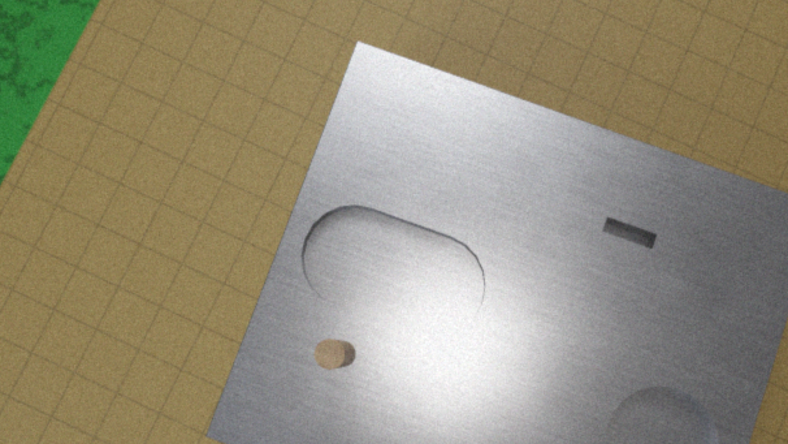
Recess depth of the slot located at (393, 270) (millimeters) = 8
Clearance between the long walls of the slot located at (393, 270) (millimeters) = 43
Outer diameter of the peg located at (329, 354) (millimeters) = 11
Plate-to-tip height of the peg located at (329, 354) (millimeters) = 47
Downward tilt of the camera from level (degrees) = 80
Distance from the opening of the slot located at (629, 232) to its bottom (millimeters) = 12
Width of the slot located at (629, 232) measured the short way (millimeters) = 7
